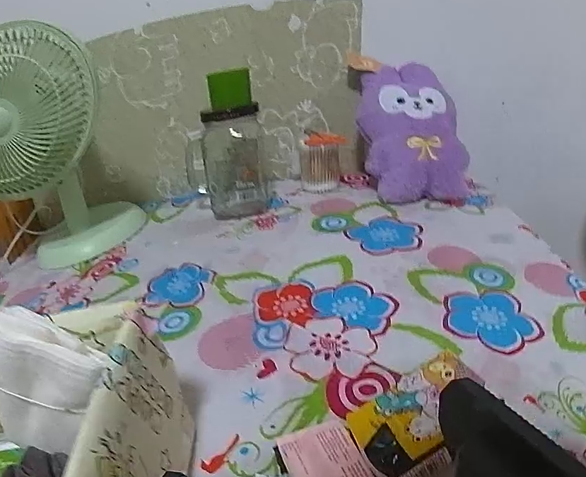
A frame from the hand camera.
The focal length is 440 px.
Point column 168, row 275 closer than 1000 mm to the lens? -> yes
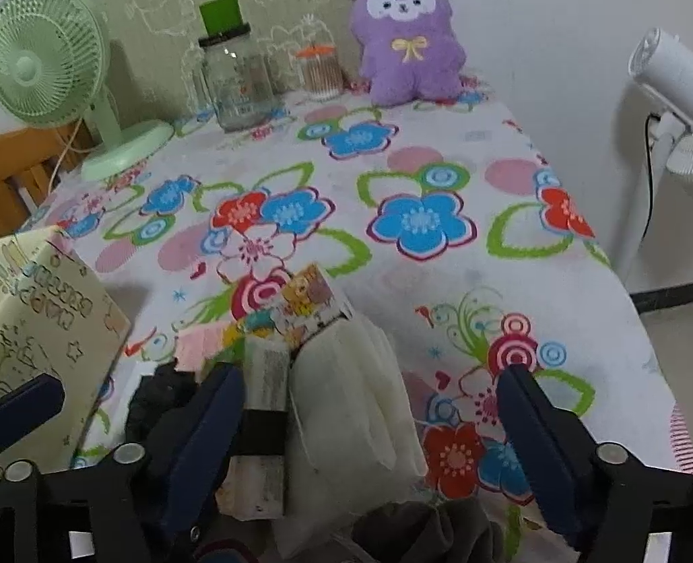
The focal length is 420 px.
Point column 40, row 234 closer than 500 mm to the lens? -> yes
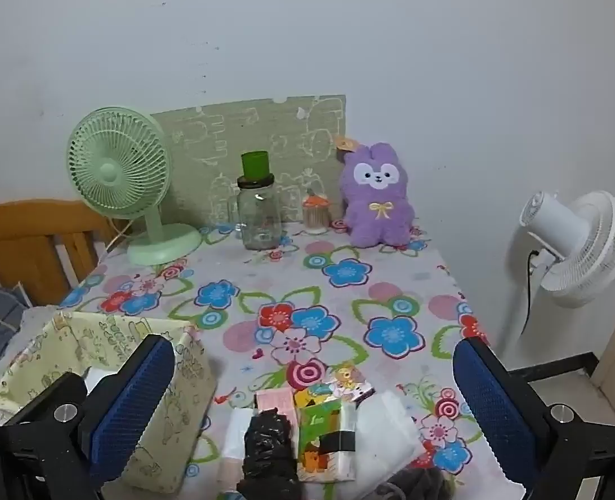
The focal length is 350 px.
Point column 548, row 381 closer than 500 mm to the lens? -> no
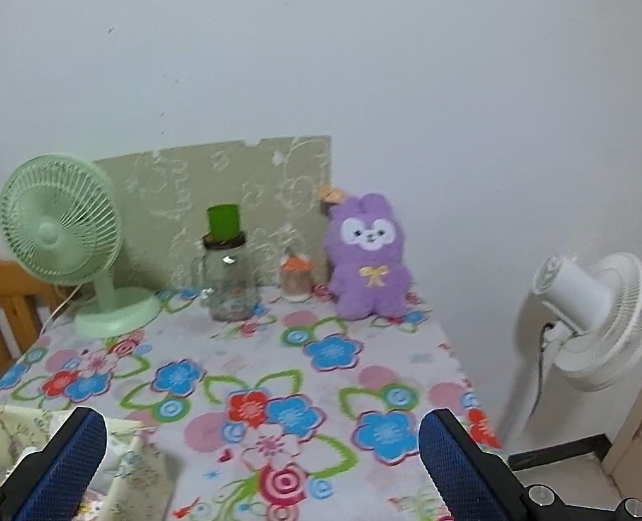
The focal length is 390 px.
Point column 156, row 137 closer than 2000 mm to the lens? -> yes
